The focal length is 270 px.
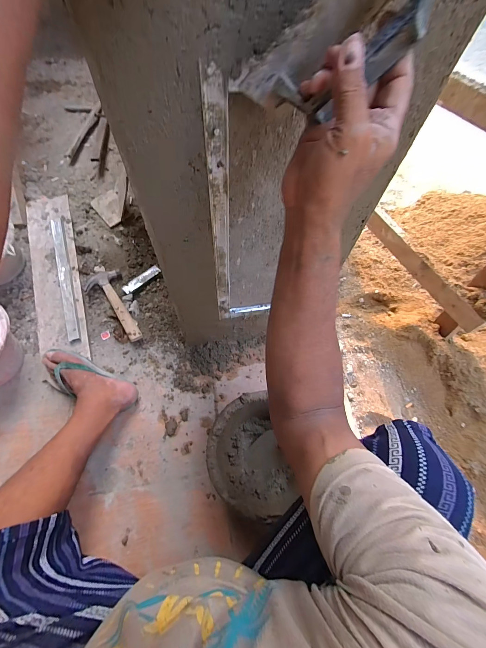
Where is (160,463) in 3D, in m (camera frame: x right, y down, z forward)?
(-0.213, 0.362, 0.700)

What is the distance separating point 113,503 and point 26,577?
21.4 cm

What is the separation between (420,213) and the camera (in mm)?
1117

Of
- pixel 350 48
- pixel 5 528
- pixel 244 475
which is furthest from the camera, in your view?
pixel 244 475

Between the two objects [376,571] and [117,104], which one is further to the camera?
[117,104]

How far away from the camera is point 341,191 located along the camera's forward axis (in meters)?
0.232

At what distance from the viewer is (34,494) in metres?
0.502

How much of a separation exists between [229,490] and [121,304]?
59.9 cm

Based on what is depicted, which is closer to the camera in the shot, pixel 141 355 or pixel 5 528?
pixel 5 528

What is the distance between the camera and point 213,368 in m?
0.816

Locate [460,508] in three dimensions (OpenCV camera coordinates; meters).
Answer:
(0.237, 0.202, 0.295)

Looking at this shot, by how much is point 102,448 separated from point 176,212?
0.627m

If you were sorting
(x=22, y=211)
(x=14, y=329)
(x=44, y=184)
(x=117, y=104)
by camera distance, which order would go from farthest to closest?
1. (x=44, y=184)
2. (x=22, y=211)
3. (x=14, y=329)
4. (x=117, y=104)

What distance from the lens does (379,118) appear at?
0.231 meters

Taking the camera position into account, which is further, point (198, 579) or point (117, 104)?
point (198, 579)

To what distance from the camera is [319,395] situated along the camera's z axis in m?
0.332

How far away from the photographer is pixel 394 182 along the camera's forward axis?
178.8cm

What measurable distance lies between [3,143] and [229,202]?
14.12 inches

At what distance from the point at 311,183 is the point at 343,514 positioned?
299 mm

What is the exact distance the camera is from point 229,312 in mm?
730

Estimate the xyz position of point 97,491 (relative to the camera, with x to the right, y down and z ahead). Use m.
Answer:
(-0.356, 0.412, 0.664)

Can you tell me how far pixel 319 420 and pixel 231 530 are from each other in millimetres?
504

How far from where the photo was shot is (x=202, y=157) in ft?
1.170
